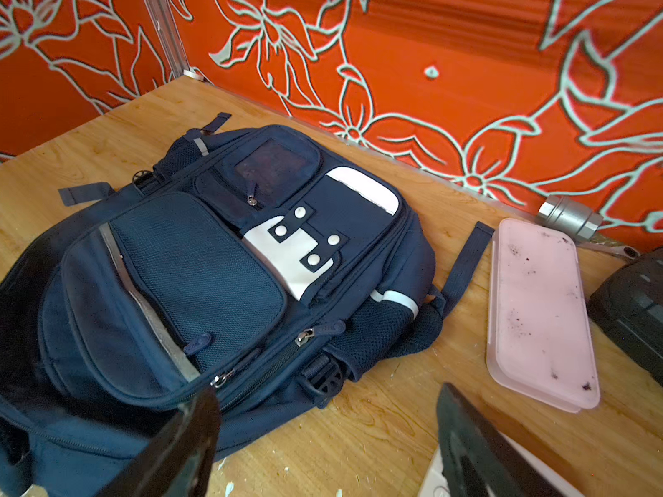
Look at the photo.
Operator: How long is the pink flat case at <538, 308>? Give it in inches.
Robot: 7.9 in
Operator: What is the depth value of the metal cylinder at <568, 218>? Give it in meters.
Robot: 0.364 m
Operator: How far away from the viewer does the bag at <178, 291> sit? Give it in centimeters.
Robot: 27.9 cm
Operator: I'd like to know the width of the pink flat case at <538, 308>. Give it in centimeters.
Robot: 10.5 cm
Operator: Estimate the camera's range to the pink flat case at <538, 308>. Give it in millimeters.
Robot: 298 mm
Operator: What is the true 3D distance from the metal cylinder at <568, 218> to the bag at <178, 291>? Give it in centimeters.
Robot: 47.6 cm
